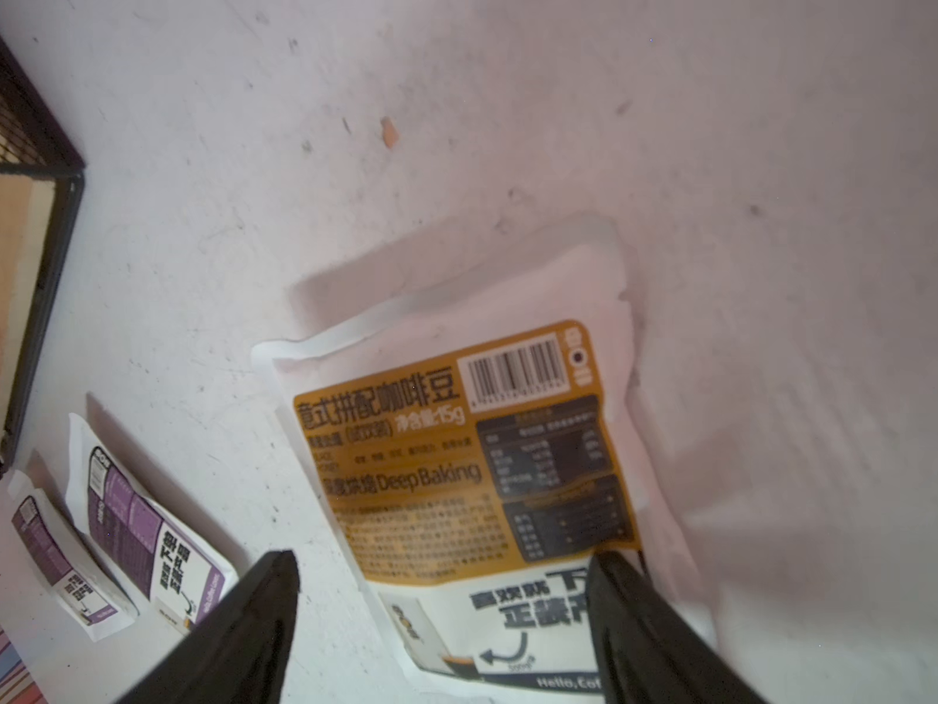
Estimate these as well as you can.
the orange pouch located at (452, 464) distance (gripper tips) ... 1.0 in.
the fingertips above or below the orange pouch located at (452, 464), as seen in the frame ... Below.
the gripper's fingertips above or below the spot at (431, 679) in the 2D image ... Above.
